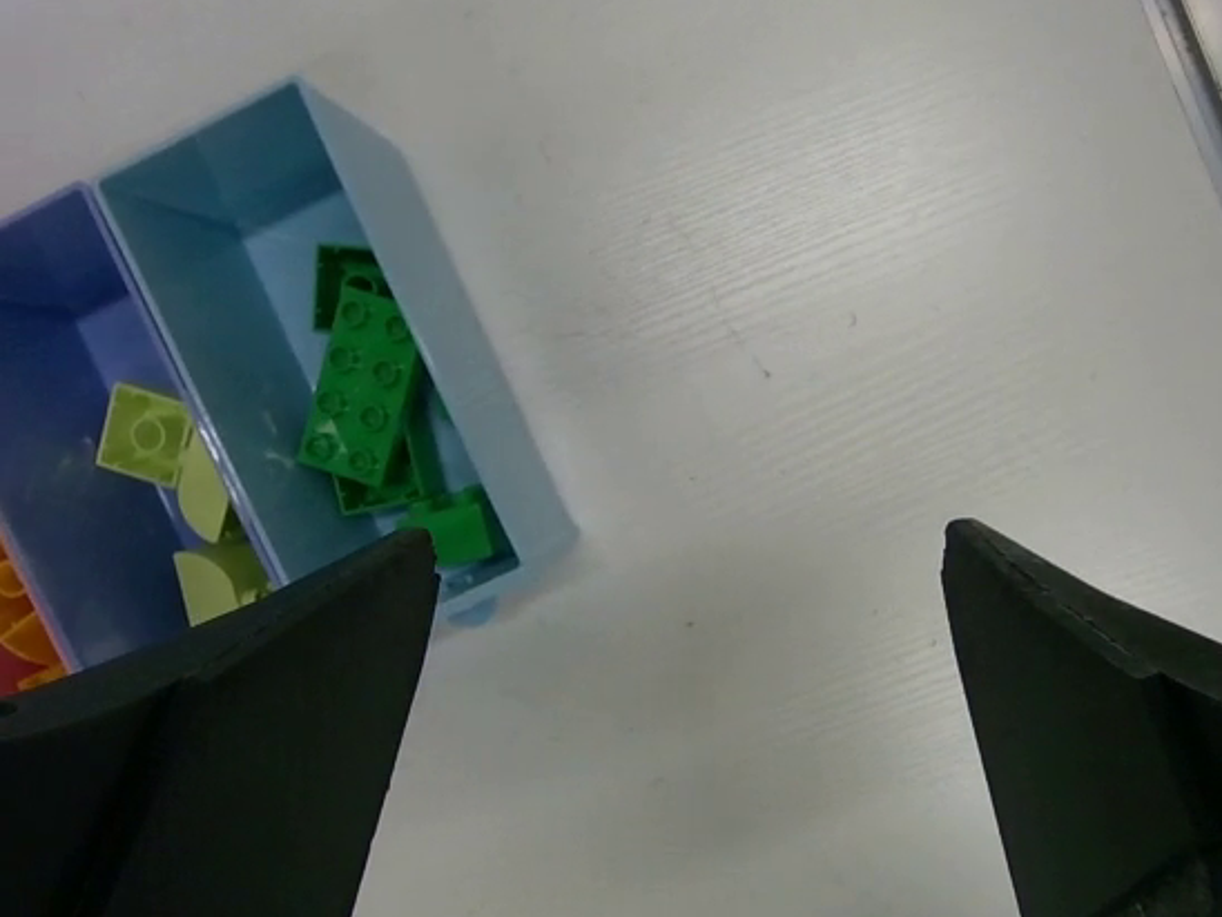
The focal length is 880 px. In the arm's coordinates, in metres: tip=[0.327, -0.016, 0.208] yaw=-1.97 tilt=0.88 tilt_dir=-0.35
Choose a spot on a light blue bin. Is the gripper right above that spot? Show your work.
Light blue bin: pixel (219, 217)
Spot straight below the gripper: (737, 483)
Error right in the image ≈ -0.188 m
Error up in the image ≈ 0.100 m
Image right, in the arm's axes = (cos(yaw), sin(yaw)) = (cos(-1.97), sin(-1.97)) = (-0.389, -0.921)
Image up, in the arm's axes = (-sin(yaw), cos(yaw)) = (0.921, -0.389)
Move = error right × image right + error up × image up = -0.188 × (-0.389, -0.921) + 0.100 × (0.921, -0.389) = (0.165, 0.134) m
Goal = tip + move = (0.327, -0.016) + (0.165, 0.134) = (0.492, 0.118) m
Length of the move = √(0.165² + 0.134²) = 0.213 m
Lined up (within 0.02 m)? 0.213 ≥ 0.02, so no
